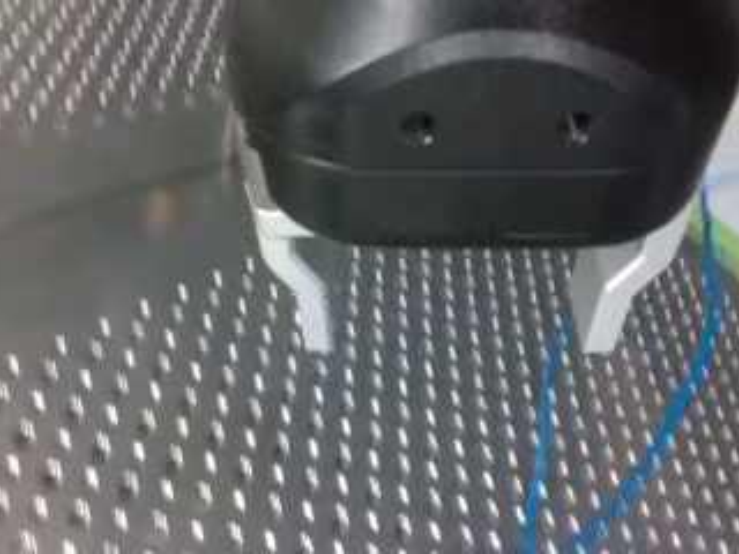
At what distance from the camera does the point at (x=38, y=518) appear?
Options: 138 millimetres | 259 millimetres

259 millimetres

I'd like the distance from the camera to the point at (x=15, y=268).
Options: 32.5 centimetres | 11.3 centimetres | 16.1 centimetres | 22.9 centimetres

32.5 centimetres

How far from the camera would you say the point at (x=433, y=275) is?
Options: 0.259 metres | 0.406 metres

0.406 metres

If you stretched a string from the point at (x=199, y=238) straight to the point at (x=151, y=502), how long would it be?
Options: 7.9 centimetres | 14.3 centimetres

14.3 centimetres

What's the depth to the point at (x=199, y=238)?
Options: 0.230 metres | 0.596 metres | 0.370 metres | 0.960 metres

0.370 metres

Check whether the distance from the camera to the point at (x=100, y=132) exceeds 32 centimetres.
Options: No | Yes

Yes

